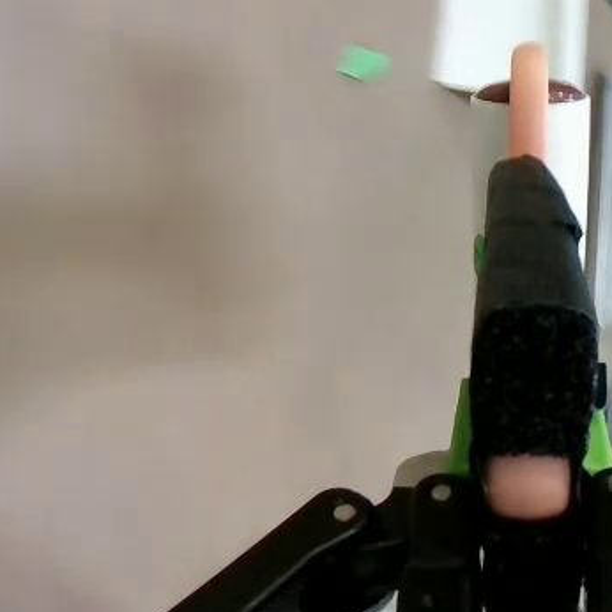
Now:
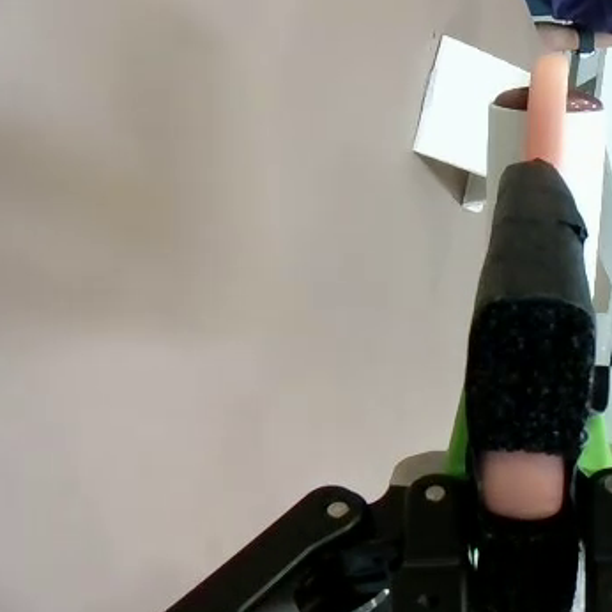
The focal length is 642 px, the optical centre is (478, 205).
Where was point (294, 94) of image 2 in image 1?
[295, 64]
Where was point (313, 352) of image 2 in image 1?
[360, 308]
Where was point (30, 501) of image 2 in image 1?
[98, 511]
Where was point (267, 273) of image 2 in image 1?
[297, 245]
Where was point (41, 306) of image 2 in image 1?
[73, 339]
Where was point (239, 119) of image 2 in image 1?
[239, 106]
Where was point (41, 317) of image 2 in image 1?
[75, 348]
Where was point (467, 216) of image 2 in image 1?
hidden
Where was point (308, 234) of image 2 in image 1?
[335, 196]
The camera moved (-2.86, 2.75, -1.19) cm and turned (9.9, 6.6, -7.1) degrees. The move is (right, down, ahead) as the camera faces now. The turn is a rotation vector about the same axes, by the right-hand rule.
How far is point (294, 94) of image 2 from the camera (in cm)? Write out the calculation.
Same point in image 1: (295, 64)
Lens distortion: too large to triangulate
Depth by eye ≈ 33.1 cm
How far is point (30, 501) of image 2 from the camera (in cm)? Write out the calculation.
Same point in image 1: (98, 511)
Lens distortion: too large to triangulate
Depth by eye ≈ 18.1 cm
